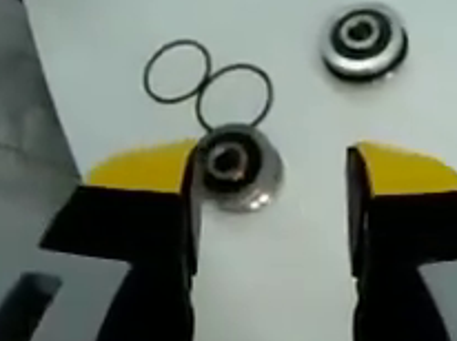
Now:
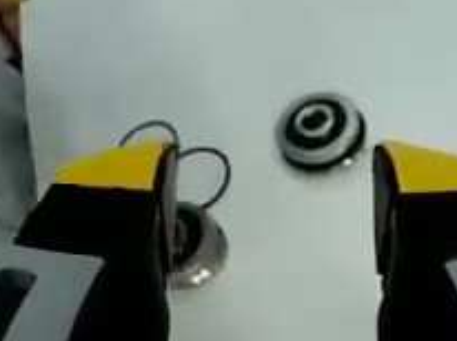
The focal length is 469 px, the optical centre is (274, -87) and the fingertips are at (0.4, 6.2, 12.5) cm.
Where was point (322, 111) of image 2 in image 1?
[367, 22]
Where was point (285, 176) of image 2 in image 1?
[331, 91]
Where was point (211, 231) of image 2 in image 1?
[268, 152]
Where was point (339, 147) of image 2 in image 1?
[385, 59]
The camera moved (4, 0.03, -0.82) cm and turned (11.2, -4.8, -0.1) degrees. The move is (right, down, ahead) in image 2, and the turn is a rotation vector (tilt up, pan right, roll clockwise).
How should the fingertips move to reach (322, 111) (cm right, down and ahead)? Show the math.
Match in image 1: (367, 22)
Lens distortion: noticeable, but triangulation still works here
Corrected for the turn = (367, 22) rotated by (-11.2, 4.8, 0.1) degrees = (416, 128)
Shift in x = 416 - 322 = 94 px
Pixels from centre = 416 - 274 = 142 px
Depth = (focal length * move right - pixels from centre * move ahead) / shift = (469 * 4 - 142 * (-0.82)) / 94 = (1876 - (-116.44)) / 94 = 1992.44 / 94 = 21.2 cm
Right of the camera: about 2.3 cm
Down from the camera: about 9.7 cm
Offset = (right, down, depth) - fingertips = (2.3, 9.7, 21.2) - (0.4, 6.2, 12.5) = (1.9, 3.5, 8.7) cm
Between the fingers? no
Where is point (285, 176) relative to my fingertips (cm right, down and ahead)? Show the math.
Match in image 1: (331, 91)
Lens distortion: noticeable, but triangulation still works here
Corrected for the turn = (331, 91) rotated by (-11.2, 4.8, 0.1) degrees = (379, 210)
Shift in x = 379 - 285 = 94 px
Pixels from centre = 379 - 274 = 105 px
Depth = (focal length * move right - pixels from centre * move ahead) / shift = (469 * 4 - 105 * (-0.82)) / 94 = (1876 - (-86.1)) / 94 = 1962.1 / 94 = 20.9 cm
Right of the camera: about 0.5 cm
Down from the camera: about 13.1 cm
Offset = (right, down, depth) - fingertips = (0.5, 13.1, 20.9) - (0.4, 6.2, 12.5) = (0.1, 6.9, 8.4) cm
Between the fingers? no
